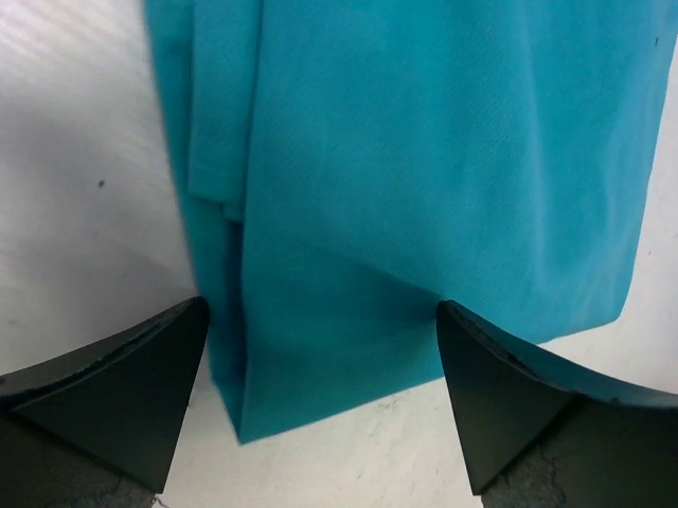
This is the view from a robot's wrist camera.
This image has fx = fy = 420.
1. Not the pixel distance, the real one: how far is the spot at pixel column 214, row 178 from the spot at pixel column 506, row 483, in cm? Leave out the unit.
11.5
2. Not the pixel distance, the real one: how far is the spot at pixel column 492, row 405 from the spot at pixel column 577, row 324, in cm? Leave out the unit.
17.8
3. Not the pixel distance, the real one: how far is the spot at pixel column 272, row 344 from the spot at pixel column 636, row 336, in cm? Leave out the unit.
34.8
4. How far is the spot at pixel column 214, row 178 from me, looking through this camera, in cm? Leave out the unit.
13.3
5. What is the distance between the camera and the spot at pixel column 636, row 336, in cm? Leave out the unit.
35.4
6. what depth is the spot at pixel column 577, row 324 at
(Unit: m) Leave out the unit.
0.241
